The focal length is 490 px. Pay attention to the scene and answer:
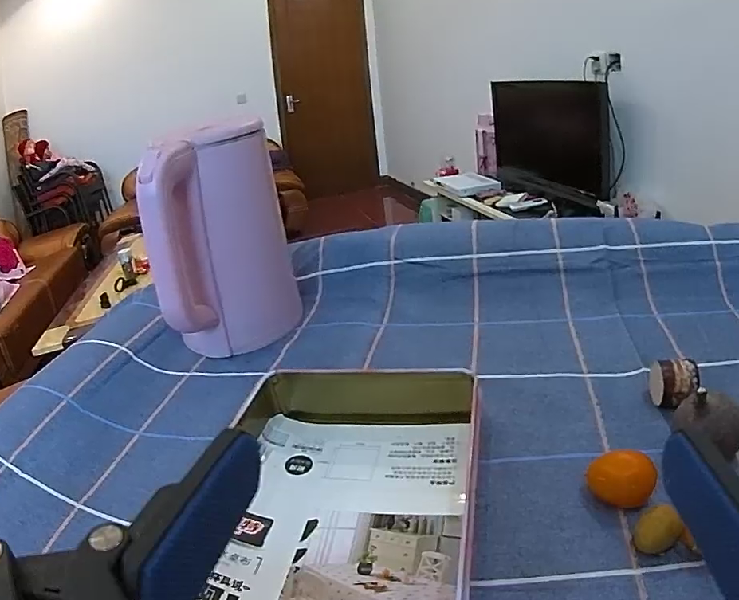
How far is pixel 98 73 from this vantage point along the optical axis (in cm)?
341.9

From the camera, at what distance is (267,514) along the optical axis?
0.891ft

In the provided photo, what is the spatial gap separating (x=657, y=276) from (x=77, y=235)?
3449mm

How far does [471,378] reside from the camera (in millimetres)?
300

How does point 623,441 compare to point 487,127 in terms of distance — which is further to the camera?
point 487,127

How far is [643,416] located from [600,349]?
0.093 m

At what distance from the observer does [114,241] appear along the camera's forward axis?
3.038 m

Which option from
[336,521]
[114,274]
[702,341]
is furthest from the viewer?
[114,274]

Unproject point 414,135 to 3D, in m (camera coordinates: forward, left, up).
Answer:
(3.601, -0.322, 1.269)

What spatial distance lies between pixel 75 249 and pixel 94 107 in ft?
5.145

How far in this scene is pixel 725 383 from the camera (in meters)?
0.296

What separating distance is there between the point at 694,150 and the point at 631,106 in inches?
12.93

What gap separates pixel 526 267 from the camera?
479 millimetres

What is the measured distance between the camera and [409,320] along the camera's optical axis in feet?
1.549

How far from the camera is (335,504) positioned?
27.6cm

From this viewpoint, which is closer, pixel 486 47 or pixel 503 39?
pixel 503 39

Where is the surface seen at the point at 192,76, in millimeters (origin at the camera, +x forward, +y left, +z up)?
(3688, 1591, 1873)

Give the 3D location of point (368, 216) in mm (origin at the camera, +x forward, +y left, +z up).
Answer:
(3697, 14, 636)

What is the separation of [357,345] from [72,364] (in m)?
0.291

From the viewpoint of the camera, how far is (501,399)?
341mm

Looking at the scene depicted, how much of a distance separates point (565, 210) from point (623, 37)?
0.712m

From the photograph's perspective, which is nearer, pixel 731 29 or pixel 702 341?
pixel 702 341

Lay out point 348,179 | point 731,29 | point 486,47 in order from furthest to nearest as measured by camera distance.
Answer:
point 348,179 > point 486,47 > point 731,29
